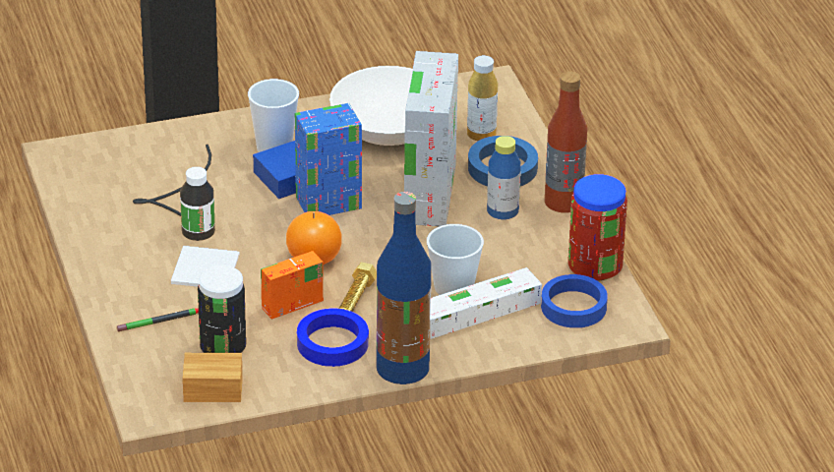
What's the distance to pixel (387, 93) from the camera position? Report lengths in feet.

roughly 15.7 ft

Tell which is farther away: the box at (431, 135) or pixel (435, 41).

pixel (435, 41)

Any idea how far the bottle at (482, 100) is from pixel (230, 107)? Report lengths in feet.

roughly 5.8 ft

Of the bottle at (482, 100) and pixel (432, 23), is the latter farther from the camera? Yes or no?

yes

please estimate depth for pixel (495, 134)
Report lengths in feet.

roughly 15.5 ft

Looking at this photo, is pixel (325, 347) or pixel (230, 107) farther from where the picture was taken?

pixel (230, 107)

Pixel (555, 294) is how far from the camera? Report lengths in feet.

roughly 14.4 ft

